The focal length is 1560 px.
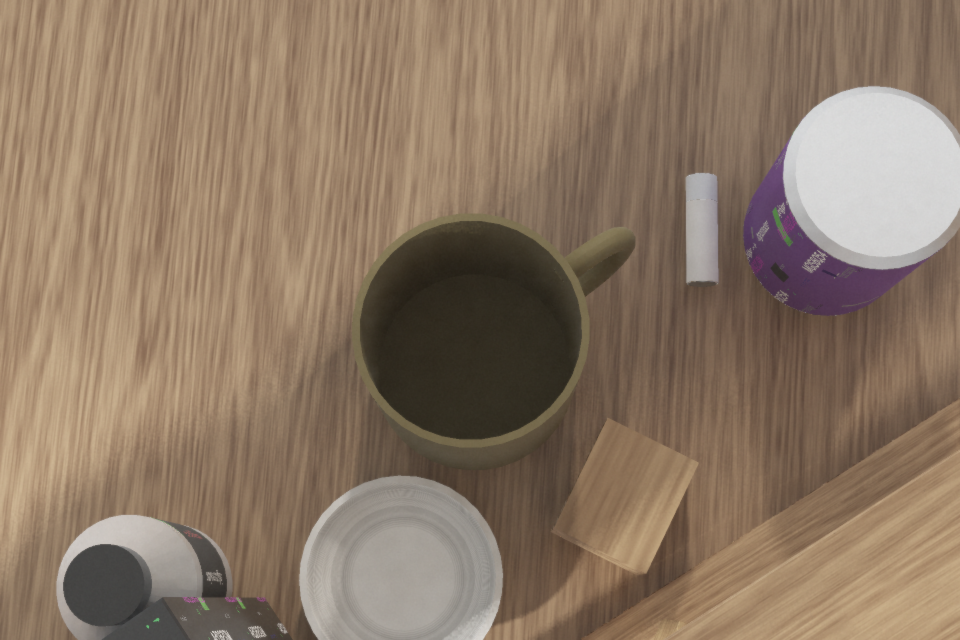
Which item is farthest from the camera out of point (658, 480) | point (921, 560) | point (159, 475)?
point (159, 475)

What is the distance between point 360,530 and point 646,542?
128mm

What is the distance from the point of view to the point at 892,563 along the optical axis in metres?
0.433

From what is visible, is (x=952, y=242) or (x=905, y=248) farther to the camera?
(x=952, y=242)

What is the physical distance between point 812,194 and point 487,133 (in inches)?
7.00

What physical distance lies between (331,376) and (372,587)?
0.096 metres

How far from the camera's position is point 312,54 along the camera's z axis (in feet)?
2.411

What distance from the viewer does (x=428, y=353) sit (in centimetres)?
70.5

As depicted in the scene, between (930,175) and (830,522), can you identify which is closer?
(930,175)

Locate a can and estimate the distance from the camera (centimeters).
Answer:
[855,201], 60.7 centimeters

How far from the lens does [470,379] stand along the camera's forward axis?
70.3 centimetres

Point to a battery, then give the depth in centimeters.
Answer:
(701, 230), 70.3 centimeters

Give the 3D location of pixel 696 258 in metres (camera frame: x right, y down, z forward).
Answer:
(0.097, -0.028, 0.702)

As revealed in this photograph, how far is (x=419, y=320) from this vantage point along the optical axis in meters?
0.708

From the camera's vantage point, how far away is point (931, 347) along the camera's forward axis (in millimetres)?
707

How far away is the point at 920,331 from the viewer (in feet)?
2.325

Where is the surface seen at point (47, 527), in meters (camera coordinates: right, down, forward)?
(-0.193, 0.093, 0.697)

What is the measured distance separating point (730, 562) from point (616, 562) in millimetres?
51

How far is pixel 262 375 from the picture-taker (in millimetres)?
708
